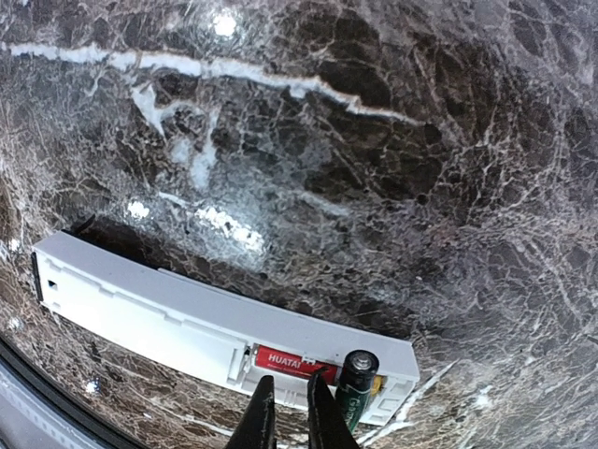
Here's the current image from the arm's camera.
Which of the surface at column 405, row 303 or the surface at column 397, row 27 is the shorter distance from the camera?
surface at column 397, row 27
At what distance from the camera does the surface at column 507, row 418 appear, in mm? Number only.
124
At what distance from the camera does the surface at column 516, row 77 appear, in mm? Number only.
77
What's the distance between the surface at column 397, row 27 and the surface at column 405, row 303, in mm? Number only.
92
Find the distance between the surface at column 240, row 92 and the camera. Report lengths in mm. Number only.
92
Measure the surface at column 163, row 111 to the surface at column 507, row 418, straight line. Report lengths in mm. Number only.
216
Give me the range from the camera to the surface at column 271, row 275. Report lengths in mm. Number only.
111
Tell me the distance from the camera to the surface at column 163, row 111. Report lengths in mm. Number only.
96
